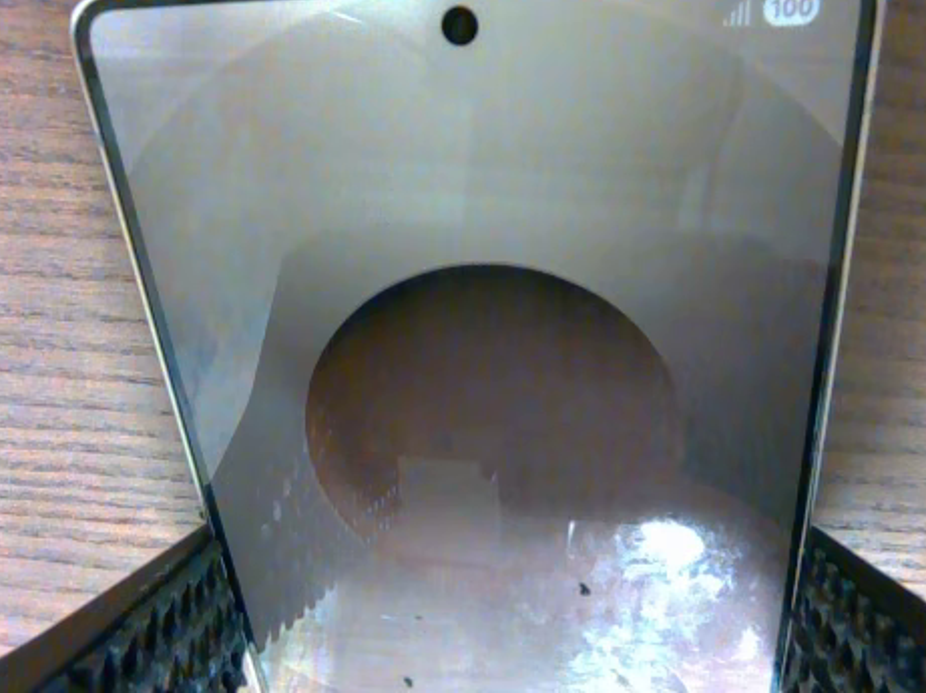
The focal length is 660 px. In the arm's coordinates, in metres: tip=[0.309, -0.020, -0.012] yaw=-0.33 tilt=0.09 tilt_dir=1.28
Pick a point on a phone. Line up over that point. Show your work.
Phone: pixel (485, 181)
Going straight down, the gripper lands at: (521, 563)
Offset right in the image ≈ -0.004 m
Offset up in the image ≈ 0.056 m
Image right, in the arm's axes = (cos(yaw), sin(yaw)) = (cos(-0.33), sin(-0.33)) = (0.946, -0.324)
Image up, in the arm's axes = (-sin(yaw), cos(yaw)) = (0.324, 0.946)
Move = offset right * image right + offset up * image up = -0.004 * (0.946, -0.324) + 0.056 * (0.324, 0.946) = (0.014, 0.054) m
Target = tip + move = (0.309, -0.020) + (0.014, 0.054) = (0.323, 0.034) m
Length of the move = sqrt(0.014^2 + 0.054^2) = 0.056 m
Lined up before moving (within 0.02 m)? 0.056 >= 0.02, so no
